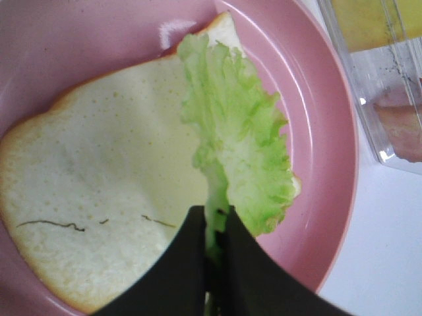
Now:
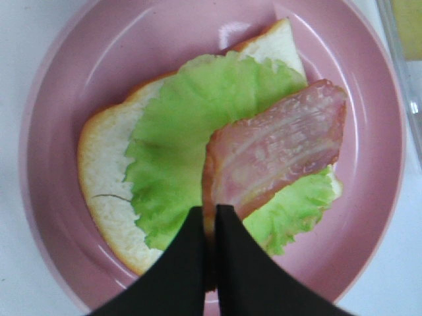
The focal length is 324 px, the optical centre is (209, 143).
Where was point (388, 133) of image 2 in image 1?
[340, 126]
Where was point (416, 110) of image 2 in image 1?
[364, 101]
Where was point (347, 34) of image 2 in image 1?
[290, 27]
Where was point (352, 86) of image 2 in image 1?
[300, 81]
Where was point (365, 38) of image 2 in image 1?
[308, 30]
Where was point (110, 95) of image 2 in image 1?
[33, 104]
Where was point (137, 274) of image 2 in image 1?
[83, 310]
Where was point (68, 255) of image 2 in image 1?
out of view
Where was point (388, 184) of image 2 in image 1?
[345, 177]
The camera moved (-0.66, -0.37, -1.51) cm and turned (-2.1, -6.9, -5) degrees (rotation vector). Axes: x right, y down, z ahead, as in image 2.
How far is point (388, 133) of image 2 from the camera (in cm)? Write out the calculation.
Same point in image 1: (340, 126)
Lens distortion: small
Without the rotation = (340, 126) rotated by (2.1, 6.9, 5) degrees = (390, 127)
Parallax in y = 127 - 133 = -6 px, too small to triangulate
Depth ≈ 20.2 cm
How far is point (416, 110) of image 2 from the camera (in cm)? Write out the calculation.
Same point in image 1: (364, 101)
Lens distortion: small
Without the rotation = (364, 101) rotated by (2.1, 6.9, 5) degrees = (420, 102)
Parallax in y = 102 - 110 = -8 px, too small to triangulate
Depth ≈ 23.2 cm
